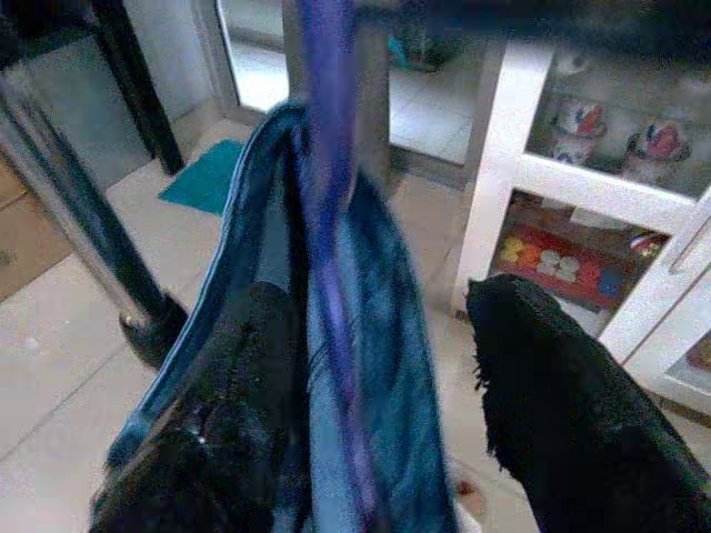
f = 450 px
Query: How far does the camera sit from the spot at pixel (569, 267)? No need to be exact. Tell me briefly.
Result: It's about 94 centimeters away.
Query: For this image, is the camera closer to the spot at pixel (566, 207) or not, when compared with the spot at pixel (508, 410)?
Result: no
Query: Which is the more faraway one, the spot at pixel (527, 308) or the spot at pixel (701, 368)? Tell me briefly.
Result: Farther: the spot at pixel (701, 368)
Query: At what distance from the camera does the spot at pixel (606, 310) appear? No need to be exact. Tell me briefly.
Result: About 87 centimeters.
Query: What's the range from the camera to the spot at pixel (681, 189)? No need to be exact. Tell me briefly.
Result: The depth is 64 centimeters.
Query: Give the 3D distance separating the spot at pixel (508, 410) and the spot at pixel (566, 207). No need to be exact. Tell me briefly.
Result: Best guess: 76 centimeters.
